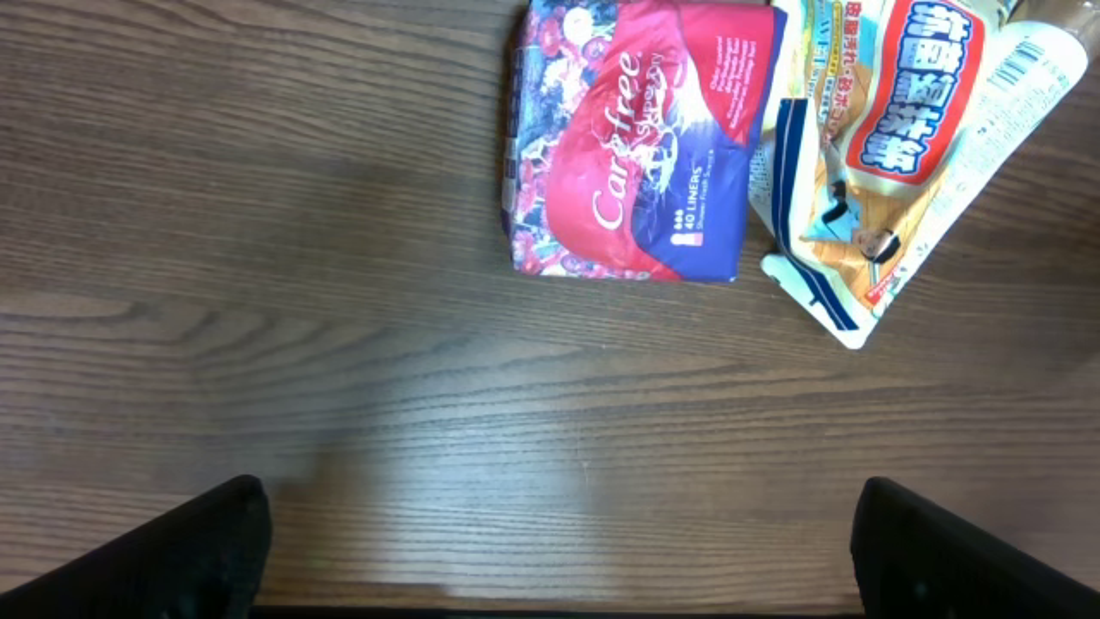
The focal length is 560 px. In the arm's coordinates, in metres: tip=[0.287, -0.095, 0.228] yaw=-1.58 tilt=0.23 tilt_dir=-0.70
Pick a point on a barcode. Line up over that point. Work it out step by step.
Barcode: pixel (1025, 54)
Where the gripper would land: (490, 256)
Offset right in the image ≈ 0.271 m
Offset up in the image ≈ 0.108 m
Image right, in the arm's axes = (cos(yaw), sin(yaw)) = (cos(-1.58), sin(-1.58)) = (-0.009, -1.000)
Image up, in the arm's axes = (-sin(yaw), cos(yaw)) = (1.000, -0.009)
Move = offset right × image right + offset up × image up = 0.271 × (-0.009, -1.000) + 0.108 × (1.000, -0.009) = (0.106, -0.272) m
Target = tip + move = (0.287, -0.095) + (0.106, -0.272) = (0.393, -0.367) m
Distance to move = √(0.106² + (-0.272)²) = 0.292 m
Lined up before moving (within 0.02 m)? 0.292 ≥ 0.02, so no
